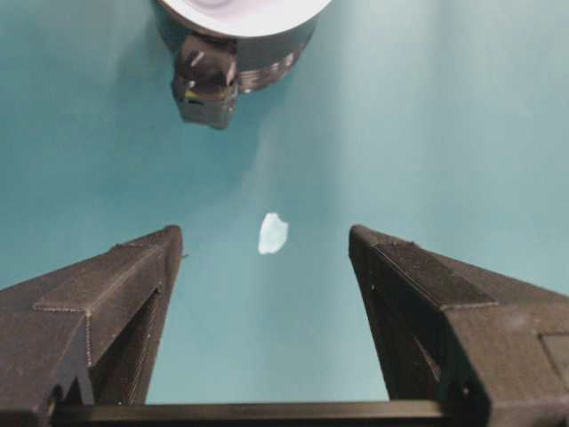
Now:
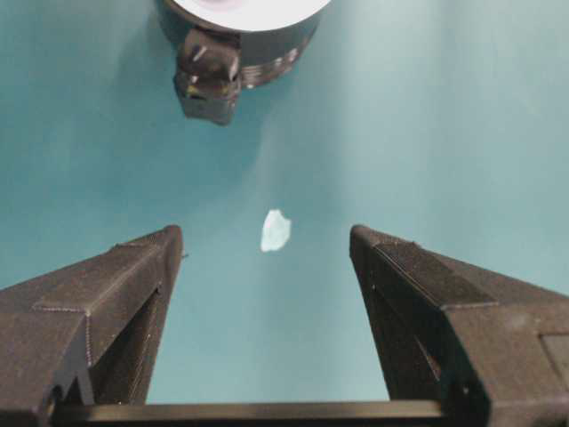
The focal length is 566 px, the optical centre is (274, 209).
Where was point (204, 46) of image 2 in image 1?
[202, 52]
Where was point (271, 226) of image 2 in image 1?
[269, 228]
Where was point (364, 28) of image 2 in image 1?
[360, 31]
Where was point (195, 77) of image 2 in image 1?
[192, 82]
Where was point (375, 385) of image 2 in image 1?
[375, 385]
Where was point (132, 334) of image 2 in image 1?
on the gripper
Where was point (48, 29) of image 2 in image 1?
[47, 35]
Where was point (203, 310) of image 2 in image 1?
[202, 311]
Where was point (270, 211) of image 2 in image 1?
[268, 213]
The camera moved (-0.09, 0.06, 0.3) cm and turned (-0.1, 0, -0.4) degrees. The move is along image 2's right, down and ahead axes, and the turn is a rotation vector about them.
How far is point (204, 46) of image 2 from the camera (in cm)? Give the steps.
In image 1: (202, 52)
Lens distortion: small
Without the rotation = (202, 52) rotated by (0.1, 0, 0.4) degrees = (203, 50)
Disparity in y = 50 - 46 = 4 px, too small to triangulate
Depth by eye ~ 19.2 cm
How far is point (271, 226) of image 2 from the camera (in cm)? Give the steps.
In image 1: (269, 228)
Lens distortion: small
Without the rotation = (269, 228) rotated by (0.1, 0, 0.4) degrees = (269, 227)
Disparity in x = 269 - 271 = -2 px, too small to triangulate
Depth by eye ~ 25.2 cm
